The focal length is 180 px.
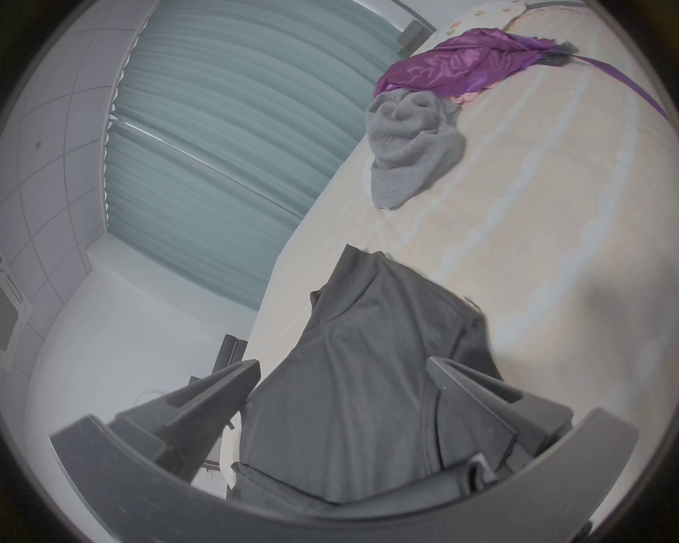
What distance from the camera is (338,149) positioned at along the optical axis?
1.22 m

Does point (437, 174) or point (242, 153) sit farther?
point (242, 153)

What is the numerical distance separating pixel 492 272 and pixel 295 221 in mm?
1592

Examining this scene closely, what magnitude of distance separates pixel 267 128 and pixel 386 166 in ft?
4.47

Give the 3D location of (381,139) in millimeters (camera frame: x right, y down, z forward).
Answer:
(64, -196, 233)

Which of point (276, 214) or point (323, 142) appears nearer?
point (323, 142)

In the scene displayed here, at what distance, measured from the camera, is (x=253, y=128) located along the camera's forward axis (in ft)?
3.52

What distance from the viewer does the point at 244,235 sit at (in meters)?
1.63

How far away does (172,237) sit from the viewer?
1.55 meters

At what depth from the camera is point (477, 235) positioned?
13.5cm

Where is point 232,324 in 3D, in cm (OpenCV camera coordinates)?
(-142.9, 70.7, 219.4)

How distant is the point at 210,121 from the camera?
38.60 inches

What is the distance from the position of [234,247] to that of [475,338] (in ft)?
6.60

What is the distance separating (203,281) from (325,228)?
222.0 cm

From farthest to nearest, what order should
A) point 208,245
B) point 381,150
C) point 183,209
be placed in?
point 208,245 → point 183,209 → point 381,150

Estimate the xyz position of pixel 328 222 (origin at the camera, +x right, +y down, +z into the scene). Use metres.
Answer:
(-0.034, -0.158, 0.583)

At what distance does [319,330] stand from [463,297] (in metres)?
0.21

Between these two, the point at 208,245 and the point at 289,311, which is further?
the point at 208,245

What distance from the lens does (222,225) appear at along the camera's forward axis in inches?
61.27

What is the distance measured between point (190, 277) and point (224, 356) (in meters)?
1.08

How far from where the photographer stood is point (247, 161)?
1.23 meters

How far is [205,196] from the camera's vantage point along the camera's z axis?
135.4cm

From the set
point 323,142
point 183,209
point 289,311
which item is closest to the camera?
point 289,311
